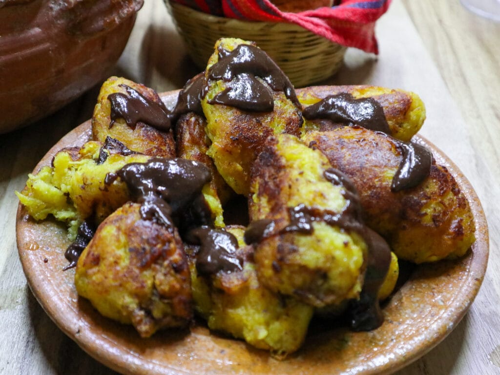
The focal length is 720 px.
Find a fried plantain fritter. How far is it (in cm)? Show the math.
Position in the image: (297, 248)
Endpoints: (275, 137), (329, 304)
Apparent size = sqrt((329 - 275)^2 + (304 - 137)^2) = 176 px
Real size: about 7.5 cm
Depth = focal length * real size / apparent size = 720 * 7.5 / 176 = 30.7 cm
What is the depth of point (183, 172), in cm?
34.4
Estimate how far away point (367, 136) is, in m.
0.366
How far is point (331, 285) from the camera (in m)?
0.305
